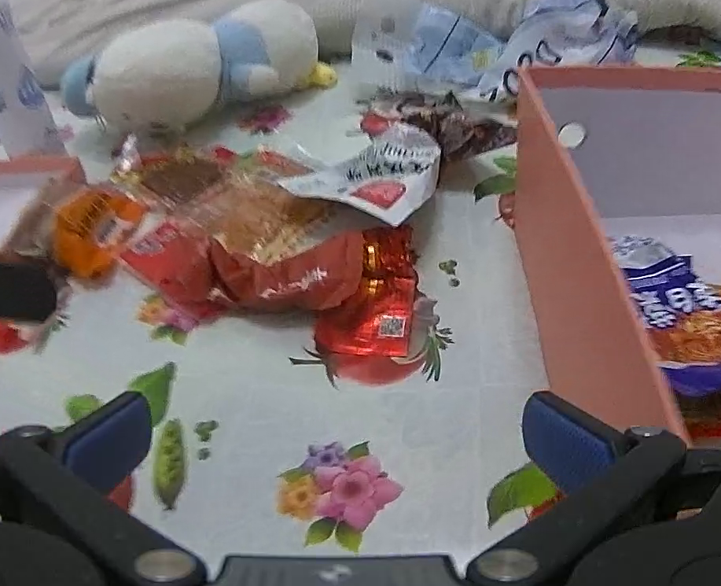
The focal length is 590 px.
**Tell me which of point (202, 455) and point (95, 48) is more distant from the lens.**
point (95, 48)

**Tell me which of point (72, 178) and point (362, 351) is more distant from the lens.**
point (72, 178)

**Tell me which of point (299, 10) and point (709, 164) is more distant from the lens.**
point (299, 10)

**How far are point (202, 455) and point (72, 178) from each other? (in millimeters)**
315 millimeters

**the camera and point (110, 231) more than 700 millimeters apart?**
no

**How distant is point (110, 231) from point (299, 10)? (in millimeters)**
296 millimeters

